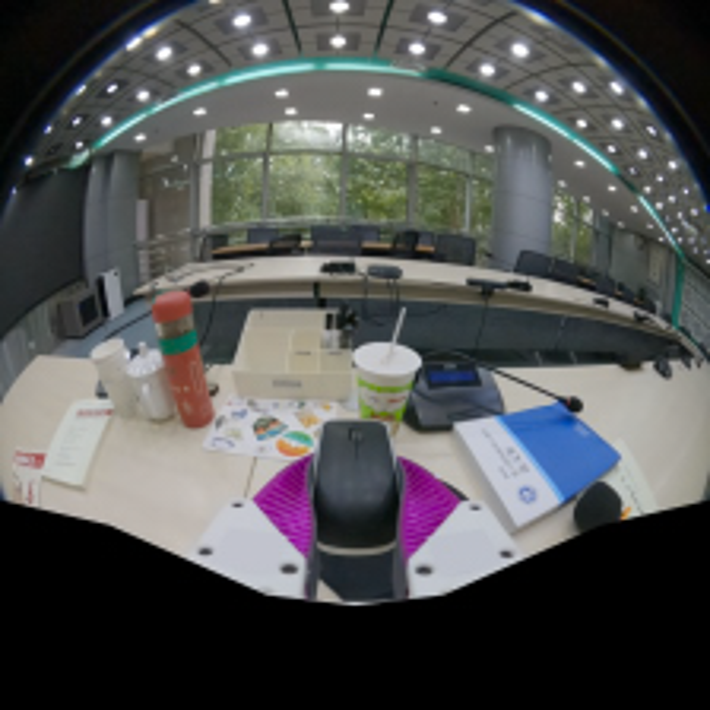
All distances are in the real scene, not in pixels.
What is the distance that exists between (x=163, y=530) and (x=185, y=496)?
0.226 ft

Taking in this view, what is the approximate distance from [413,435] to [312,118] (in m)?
5.14

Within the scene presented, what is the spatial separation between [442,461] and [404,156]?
5.55 meters

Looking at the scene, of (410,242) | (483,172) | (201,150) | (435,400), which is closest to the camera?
(435,400)

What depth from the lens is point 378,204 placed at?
185.05 inches

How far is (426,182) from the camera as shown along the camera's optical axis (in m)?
4.55

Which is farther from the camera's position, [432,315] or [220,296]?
[432,315]

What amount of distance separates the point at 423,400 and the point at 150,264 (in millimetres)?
5961

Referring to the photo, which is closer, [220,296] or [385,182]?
[220,296]

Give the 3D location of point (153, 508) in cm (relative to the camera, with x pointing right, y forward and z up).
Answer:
(-27.1, 24.7, -20.8)

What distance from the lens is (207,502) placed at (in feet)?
0.93

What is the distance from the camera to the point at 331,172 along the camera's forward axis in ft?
14.06

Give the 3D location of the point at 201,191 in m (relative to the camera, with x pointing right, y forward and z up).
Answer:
(-2.930, 3.967, 3.085)

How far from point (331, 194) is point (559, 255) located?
546.8cm

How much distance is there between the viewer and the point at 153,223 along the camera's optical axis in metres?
3.86

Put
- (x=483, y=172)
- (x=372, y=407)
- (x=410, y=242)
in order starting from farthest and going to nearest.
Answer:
(x=483, y=172)
(x=410, y=242)
(x=372, y=407)

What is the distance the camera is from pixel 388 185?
4533mm

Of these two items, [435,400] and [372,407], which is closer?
[372,407]

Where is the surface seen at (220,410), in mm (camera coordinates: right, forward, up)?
(-245, 454, -102)

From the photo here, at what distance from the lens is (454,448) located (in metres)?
0.40

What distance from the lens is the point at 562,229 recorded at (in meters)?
4.73

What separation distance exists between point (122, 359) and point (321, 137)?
17.263 feet

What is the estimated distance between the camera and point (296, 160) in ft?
13.32
